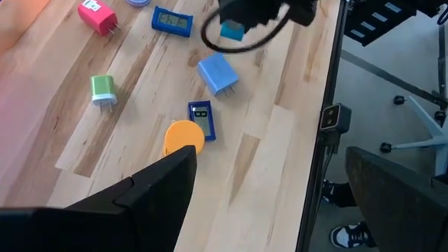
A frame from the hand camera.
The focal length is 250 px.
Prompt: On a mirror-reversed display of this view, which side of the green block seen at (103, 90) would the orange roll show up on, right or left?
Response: left

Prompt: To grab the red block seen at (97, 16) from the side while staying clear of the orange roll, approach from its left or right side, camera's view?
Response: left

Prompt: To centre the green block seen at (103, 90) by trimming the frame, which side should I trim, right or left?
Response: right

